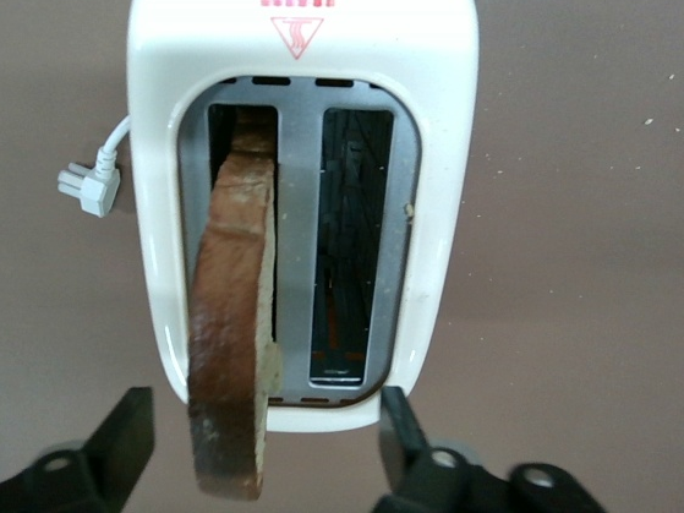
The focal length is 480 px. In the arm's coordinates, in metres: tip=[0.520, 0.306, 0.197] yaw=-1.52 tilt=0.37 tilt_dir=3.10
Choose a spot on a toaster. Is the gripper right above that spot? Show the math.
Toaster: at (305, 61)
Spot straight below the gripper: (266, 403)
Gap right in the picture ≈ 0.014 m
Gap up in the picture ≈ 0.107 m
Picture right, in the arm's axes = (cos(yaw), sin(yaw)) = (cos(-1.52), sin(-1.52)) = (0.051, -0.999)
Picture up, in the arm's axes = (-sin(yaw), cos(yaw)) = (0.999, 0.051)
Move = gap right · picture right + gap up · picture up = 0.014 · (0.051, -0.999) + 0.107 · (0.999, 0.051) = (0.108, -0.009) m
Target = tip + move = (0.520, 0.306) + (0.108, -0.009) = (0.628, 0.297) m
Length of the move = √(0.108² + (-0.009)²) = 0.108 m
Lined up (within 0.02 m)? 0.108 ≥ 0.02, so no
